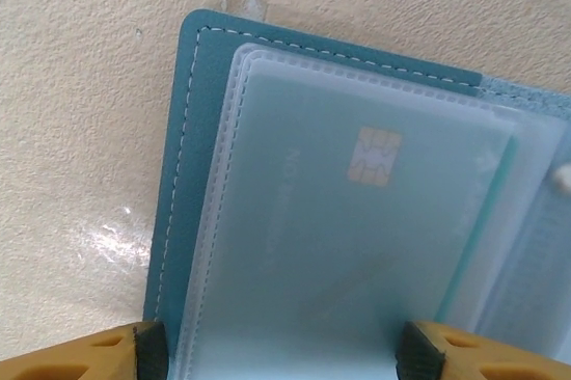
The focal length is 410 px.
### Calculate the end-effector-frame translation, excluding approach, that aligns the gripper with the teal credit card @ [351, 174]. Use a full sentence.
To aim the arm at the teal credit card, jog it 13 mm to the right and 39 mm up.

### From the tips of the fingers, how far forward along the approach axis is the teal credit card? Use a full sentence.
The approach-axis offset between the TCP and the teal credit card is 6 mm.

